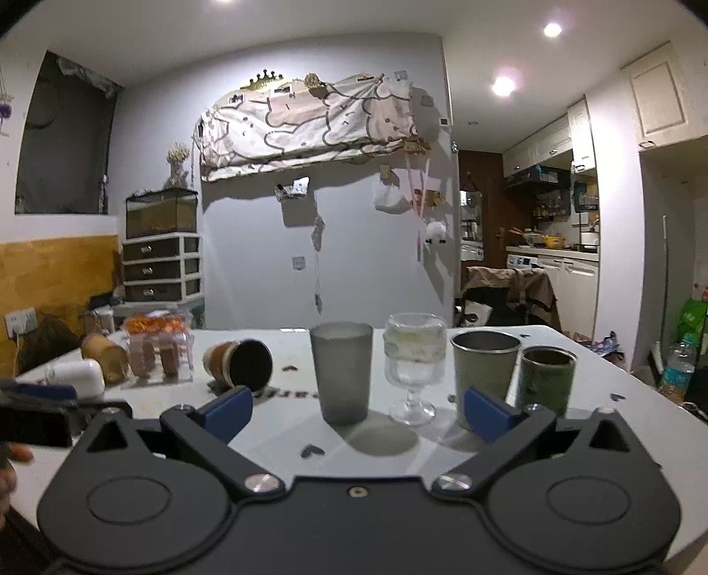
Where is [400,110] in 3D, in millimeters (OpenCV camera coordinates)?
(160, -801, 1168)

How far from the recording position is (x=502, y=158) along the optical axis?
3171mm

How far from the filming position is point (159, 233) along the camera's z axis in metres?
1.175

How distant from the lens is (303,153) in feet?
4.088

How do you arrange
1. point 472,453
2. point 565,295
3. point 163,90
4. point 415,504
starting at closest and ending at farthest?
1. point 415,504
2. point 472,453
3. point 163,90
4. point 565,295

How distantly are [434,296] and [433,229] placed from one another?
0.927 ft

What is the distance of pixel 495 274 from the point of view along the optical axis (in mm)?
1300

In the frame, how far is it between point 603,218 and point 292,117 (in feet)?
5.960

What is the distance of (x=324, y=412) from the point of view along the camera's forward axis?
38.8 cm

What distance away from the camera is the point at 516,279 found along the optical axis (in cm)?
129.9

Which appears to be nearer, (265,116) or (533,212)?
(265,116)

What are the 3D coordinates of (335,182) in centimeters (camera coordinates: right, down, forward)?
(-10.9, -51.7, 130.0)

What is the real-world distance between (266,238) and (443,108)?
3.166 feet

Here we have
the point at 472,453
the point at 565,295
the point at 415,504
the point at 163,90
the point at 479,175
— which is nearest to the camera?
the point at 415,504

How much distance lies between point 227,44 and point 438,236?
1394 mm

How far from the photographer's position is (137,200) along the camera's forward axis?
1155 millimetres

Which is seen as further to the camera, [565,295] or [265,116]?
[565,295]

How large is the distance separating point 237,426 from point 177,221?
1342mm

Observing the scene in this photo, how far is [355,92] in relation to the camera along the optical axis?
3.921 feet

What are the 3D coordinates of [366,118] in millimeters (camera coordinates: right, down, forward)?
(19, -782, 1210)

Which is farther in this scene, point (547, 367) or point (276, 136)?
point (276, 136)

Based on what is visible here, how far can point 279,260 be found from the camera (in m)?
1.378

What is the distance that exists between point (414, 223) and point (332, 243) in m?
0.355
